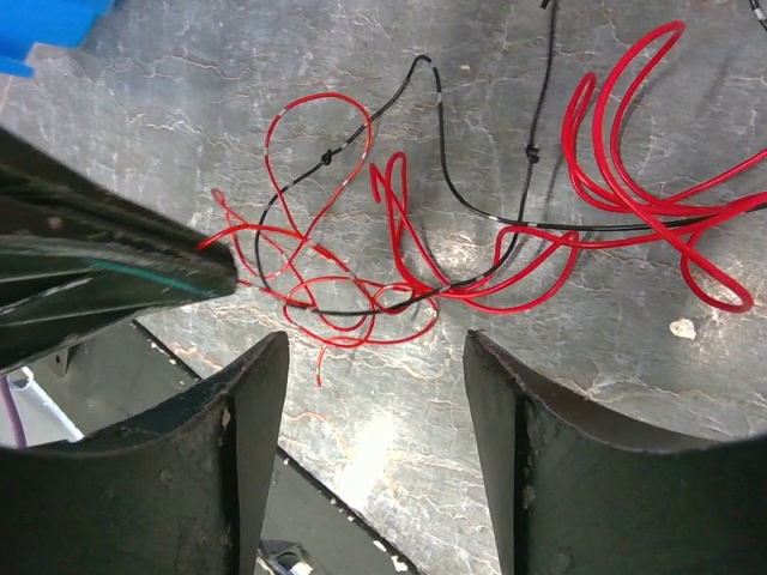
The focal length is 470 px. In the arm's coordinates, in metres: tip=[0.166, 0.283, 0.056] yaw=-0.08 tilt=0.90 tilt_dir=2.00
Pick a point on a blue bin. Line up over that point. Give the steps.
Blue bin: pixel (56, 23)
Spot straight below the gripper: (432, 321)
Gap right in the picture ~ -0.215 m
Gap up in the picture ~ 0.150 m
Picture right, in the arm's axes = (cos(yaw), sin(yaw)) = (cos(-0.08), sin(-0.08)) = (0.997, -0.080)
Picture up, in the arm's axes = (-sin(yaw), cos(yaw)) = (0.080, 0.997)
Move = gap right * picture right + gap up * picture up = -0.215 * (0.997, -0.080) + 0.150 * (0.080, 0.997) = (-0.202, 0.167) m
New position = tip + move = (0.166, 0.283) + (-0.202, 0.167) = (-0.036, 0.450) m
Distance to move = sqrt((-0.202)**2 + 0.167**2) = 0.262 m
Lined up before the move (within 0.02 m)? 0.262 >= 0.02, so no
